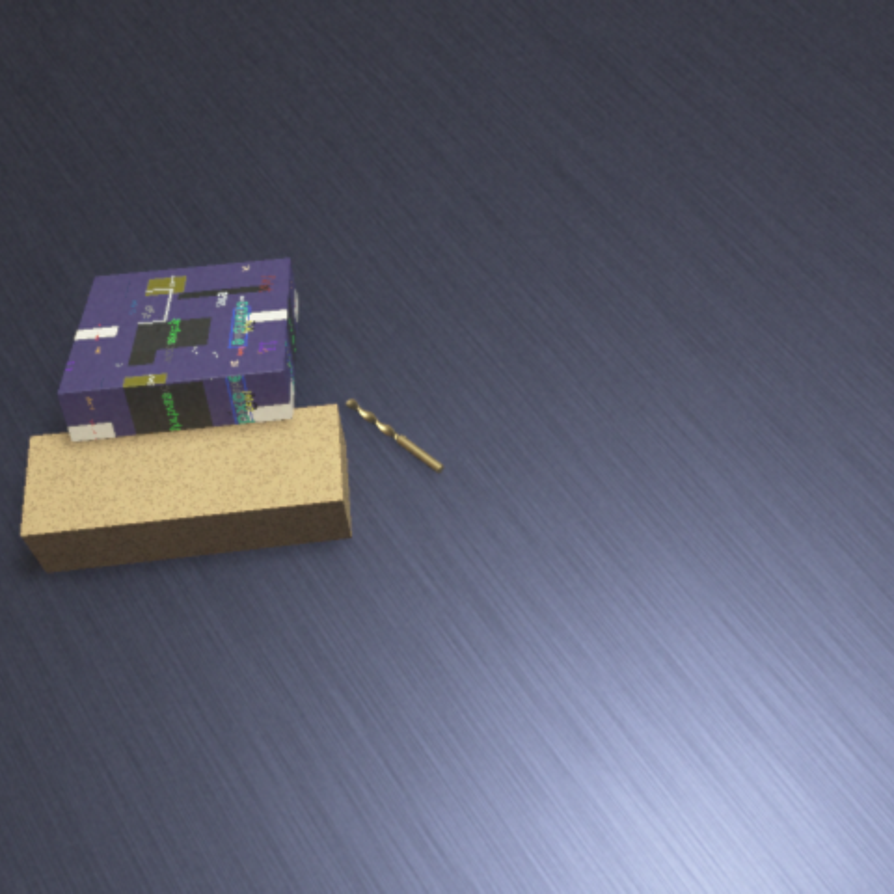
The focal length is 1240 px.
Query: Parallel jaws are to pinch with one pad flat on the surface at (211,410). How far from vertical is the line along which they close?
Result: 69 deg
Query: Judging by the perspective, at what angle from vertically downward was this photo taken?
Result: 33 deg
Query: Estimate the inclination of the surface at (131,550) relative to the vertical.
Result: 0 deg
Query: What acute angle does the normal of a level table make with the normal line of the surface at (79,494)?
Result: 0 deg
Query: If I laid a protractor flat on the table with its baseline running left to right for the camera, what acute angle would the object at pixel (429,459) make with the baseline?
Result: 42 deg
